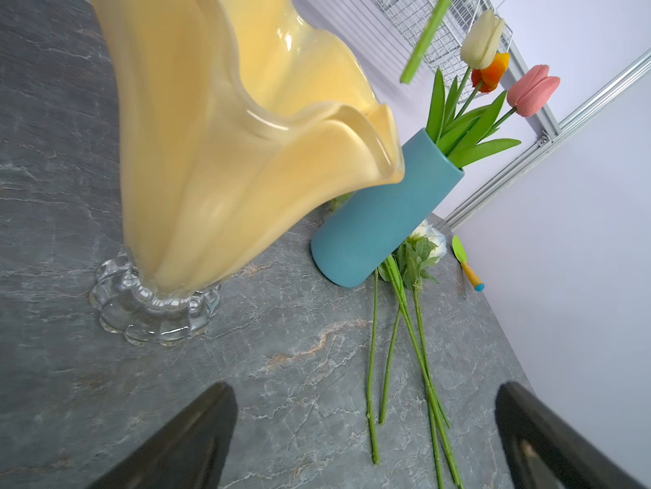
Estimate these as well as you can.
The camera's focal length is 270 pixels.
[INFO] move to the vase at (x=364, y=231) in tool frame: 0.4 cm to the right, 5.8 cm down and 25.0 cm forward
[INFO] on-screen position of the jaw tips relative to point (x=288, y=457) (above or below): above
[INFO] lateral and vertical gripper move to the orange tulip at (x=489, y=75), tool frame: 14.2 cm to the right and 10.4 cm up
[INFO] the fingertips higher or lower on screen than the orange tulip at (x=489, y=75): lower
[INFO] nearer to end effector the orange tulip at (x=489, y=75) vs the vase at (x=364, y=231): the vase
